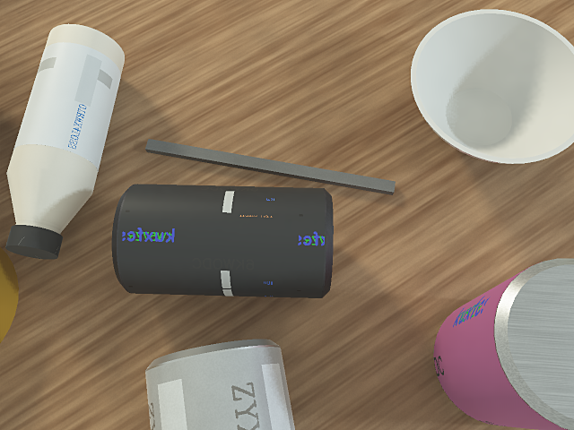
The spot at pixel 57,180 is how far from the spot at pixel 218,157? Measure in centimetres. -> 10.5
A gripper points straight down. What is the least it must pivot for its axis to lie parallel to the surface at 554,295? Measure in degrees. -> 90
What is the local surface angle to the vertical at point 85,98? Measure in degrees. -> 47
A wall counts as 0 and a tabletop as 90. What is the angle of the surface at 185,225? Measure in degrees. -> 86
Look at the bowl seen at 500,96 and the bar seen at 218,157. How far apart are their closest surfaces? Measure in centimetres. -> 4.2
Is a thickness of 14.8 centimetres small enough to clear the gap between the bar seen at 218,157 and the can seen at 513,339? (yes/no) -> No.
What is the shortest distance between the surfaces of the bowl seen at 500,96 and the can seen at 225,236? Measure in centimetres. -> 7.8
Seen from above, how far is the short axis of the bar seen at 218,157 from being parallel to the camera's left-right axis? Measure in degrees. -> 78
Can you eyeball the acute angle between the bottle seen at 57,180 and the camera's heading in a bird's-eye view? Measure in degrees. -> 6
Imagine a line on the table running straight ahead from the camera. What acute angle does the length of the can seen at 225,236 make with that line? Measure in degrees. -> 88
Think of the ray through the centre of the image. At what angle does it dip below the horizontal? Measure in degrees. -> 70
